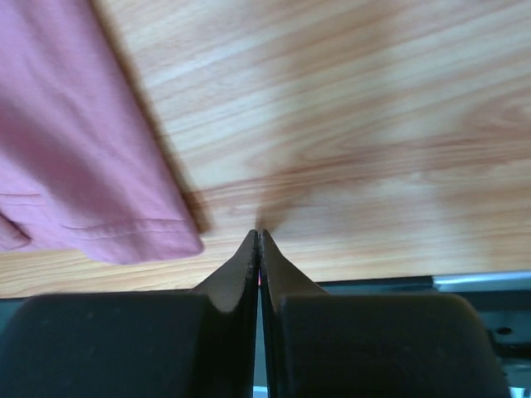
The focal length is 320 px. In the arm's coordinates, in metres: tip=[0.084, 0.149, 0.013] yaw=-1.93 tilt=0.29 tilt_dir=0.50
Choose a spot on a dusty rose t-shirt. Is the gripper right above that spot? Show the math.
Dusty rose t-shirt: at (87, 186)
Spot straight below the gripper: (261, 236)
Gap right in the picture ≈ -0.083 m
Gap up in the picture ≈ 0.019 m
Picture right, in the arm's axes = (cos(yaw), sin(yaw)) = (cos(-1.93), sin(-1.93)) = (-0.352, -0.936)
Picture up, in the arm's axes = (-sin(yaw), cos(yaw)) = (0.936, -0.352)
Move = gap right × picture right + gap up × picture up = -0.083 × (-0.352, -0.936) + 0.019 × (0.936, -0.352) = (0.047, 0.071) m
Target = tip + move = (0.084, 0.149) + (0.047, 0.071) = (0.131, 0.220) m
Length of the move = √(0.047² + 0.071²) = 0.085 m
Lined up (within 0.02 m)? 0.085 ≥ 0.02, so no
